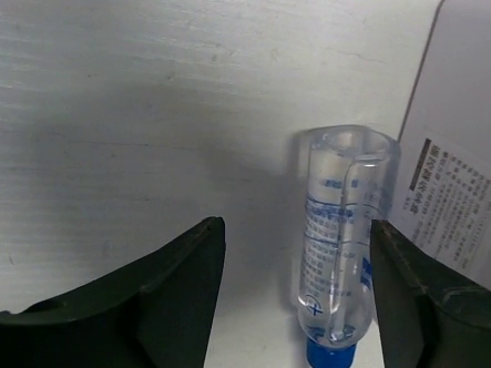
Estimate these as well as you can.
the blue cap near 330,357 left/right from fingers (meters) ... 0.014 right
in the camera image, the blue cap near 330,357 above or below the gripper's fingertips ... below
